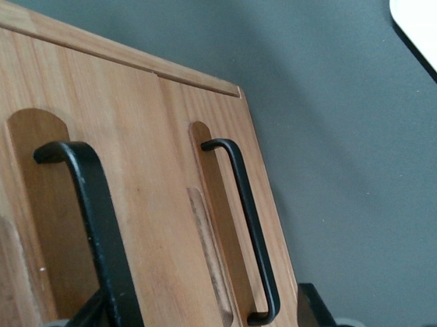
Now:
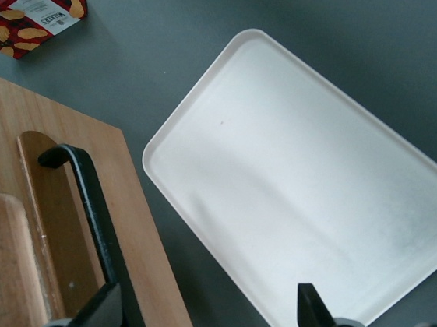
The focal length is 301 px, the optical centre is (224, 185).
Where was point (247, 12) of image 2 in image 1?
out of view
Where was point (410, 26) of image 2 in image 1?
out of view
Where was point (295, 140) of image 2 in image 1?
out of view
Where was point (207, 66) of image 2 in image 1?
out of view
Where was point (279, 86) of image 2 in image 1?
out of view
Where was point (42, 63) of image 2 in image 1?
out of view
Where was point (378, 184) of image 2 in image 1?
out of view
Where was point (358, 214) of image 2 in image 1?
out of view
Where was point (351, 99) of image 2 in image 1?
out of view
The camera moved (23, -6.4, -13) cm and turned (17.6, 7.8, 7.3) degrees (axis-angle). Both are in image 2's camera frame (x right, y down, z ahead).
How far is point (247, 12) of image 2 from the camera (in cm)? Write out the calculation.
In image 1: out of view, so can't triangulate
Estimated depth ≈ 43.0 cm
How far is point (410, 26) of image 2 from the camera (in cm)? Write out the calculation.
In image 1: out of view, so can't triangulate
Estimated depth ≈ 34.7 cm
